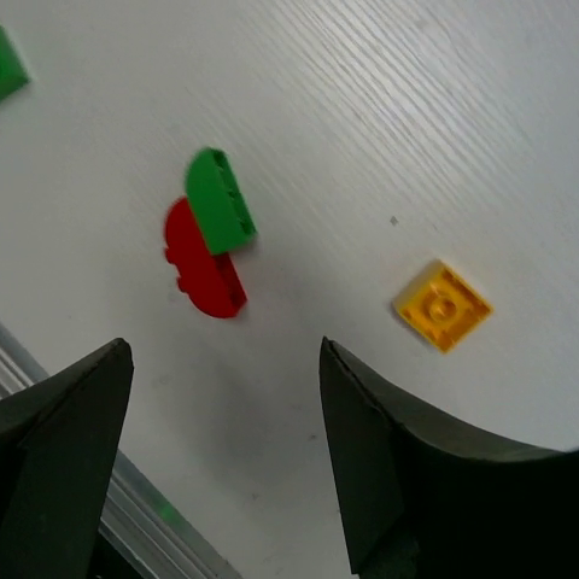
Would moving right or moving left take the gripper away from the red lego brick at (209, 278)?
Right.
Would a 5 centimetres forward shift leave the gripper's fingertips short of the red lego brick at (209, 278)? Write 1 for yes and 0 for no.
1
